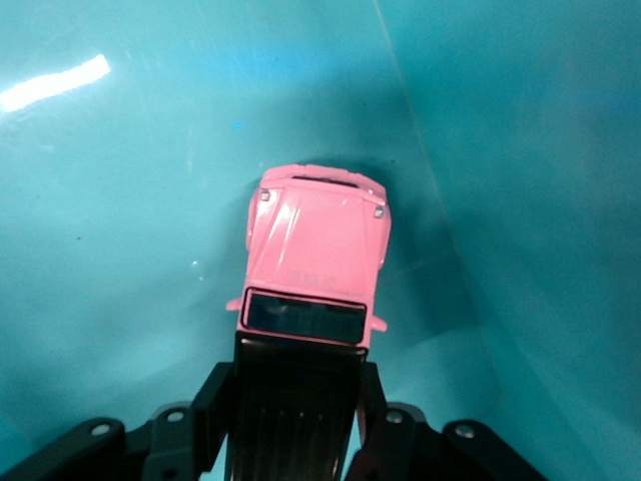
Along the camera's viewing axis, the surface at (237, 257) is 169mm out.
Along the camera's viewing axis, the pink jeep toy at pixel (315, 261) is 135mm out.
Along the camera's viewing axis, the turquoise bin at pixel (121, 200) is 154mm out.
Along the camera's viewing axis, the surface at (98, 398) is 179mm out.
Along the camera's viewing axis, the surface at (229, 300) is 175mm out.
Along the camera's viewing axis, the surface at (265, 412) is 137mm out.
